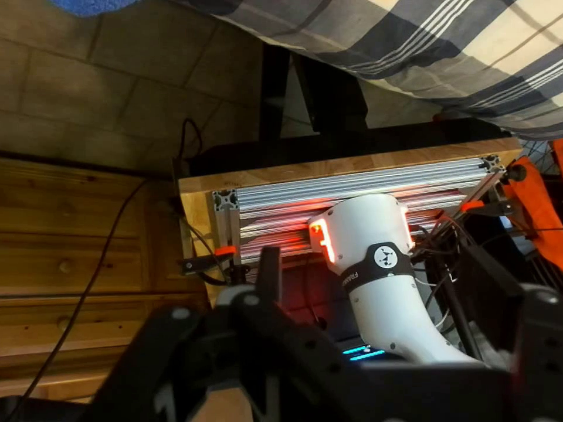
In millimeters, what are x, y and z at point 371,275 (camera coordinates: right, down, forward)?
(141, 101, 667)

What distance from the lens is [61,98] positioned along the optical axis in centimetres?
138.2

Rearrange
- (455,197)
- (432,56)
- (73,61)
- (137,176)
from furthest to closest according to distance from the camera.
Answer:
(137,176) > (73,61) > (455,197) > (432,56)

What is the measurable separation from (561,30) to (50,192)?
1.61m

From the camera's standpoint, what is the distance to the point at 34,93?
1.34 metres

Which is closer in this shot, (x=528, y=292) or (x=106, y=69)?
(x=528, y=292)

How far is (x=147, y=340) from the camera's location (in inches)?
3.99

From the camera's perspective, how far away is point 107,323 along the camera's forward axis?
59.49 inches

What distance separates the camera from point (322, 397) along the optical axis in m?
0.08

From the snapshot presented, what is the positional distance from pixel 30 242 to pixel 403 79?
1.36 m

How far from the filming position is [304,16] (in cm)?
49.2

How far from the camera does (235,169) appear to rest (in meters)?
0.68

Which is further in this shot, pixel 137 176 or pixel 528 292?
pixel 137 176

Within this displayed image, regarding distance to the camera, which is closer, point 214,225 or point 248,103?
point 214,225

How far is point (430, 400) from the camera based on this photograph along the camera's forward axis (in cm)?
8.4

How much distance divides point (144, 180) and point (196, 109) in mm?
478

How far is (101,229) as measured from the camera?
5.435 feet

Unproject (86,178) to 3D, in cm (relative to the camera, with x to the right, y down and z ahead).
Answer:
(-76.0, -12.7, 170.4)

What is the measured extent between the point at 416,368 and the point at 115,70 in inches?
55.39

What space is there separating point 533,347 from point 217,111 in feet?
5.10

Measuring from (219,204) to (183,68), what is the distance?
0.85 metres

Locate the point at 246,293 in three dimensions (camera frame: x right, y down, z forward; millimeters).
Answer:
(-10, 23, 121)

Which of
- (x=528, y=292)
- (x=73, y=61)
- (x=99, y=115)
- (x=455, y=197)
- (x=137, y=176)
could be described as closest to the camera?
(x=528, y=292)
